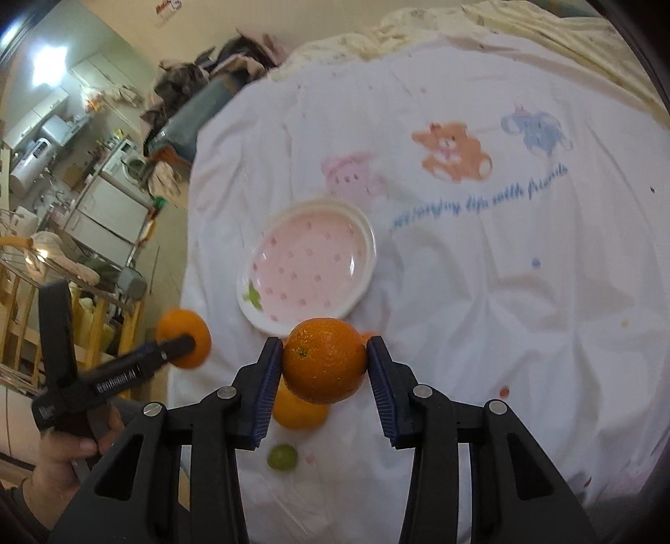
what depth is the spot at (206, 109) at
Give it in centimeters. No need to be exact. 56 cm
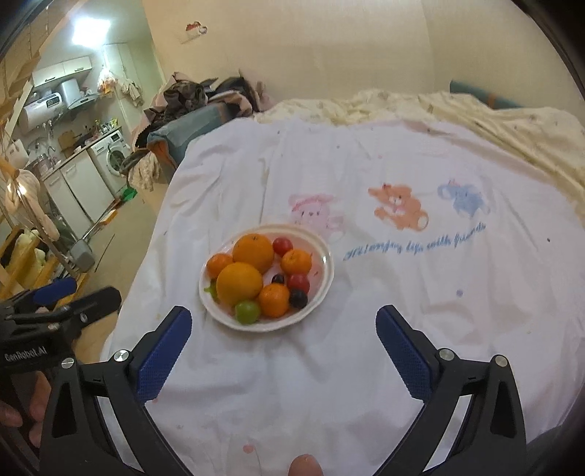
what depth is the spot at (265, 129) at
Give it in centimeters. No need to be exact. 76 cm
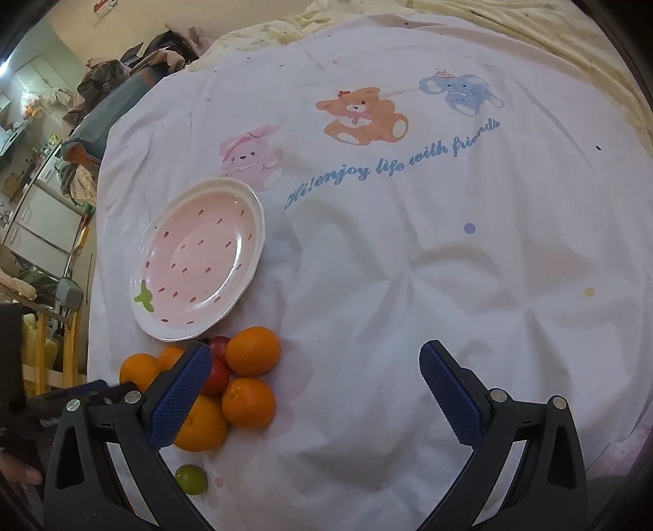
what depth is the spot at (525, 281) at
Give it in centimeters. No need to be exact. 15 cm
